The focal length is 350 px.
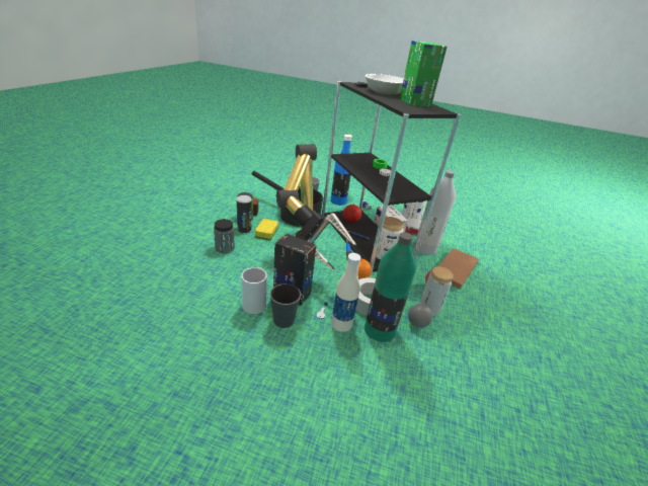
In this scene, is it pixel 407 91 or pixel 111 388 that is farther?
pixel 407 91

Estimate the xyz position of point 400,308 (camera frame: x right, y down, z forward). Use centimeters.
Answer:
(19.2, 16.4, 88.9)

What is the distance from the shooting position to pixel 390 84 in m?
1.05

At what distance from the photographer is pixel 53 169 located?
1.57 meters

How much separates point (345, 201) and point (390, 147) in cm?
95.6

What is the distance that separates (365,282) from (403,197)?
0.29 metres

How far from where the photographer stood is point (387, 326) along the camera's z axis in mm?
915

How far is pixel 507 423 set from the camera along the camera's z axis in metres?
0.79

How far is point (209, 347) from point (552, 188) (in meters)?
2.06

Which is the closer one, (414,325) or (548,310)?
(414,325)

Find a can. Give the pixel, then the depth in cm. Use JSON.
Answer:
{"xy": [244, 214], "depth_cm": 126.2}

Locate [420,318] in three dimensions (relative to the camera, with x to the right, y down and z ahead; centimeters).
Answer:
(26.4, 20.6, 96.7)

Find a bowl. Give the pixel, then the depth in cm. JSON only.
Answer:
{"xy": [383, 85], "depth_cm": 105.6}

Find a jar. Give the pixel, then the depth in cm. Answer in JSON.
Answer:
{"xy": [436, 289], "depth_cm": 99.2}

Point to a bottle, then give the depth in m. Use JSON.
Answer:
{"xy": [346, 296], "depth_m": 0.893}

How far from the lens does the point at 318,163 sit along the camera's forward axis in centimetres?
197.5

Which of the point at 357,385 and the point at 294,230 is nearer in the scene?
the point at 357,385

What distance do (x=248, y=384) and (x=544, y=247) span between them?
130.3 centimetres

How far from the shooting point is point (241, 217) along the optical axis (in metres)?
1.27

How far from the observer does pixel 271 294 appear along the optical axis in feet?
3.04

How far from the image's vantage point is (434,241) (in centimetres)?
129.6
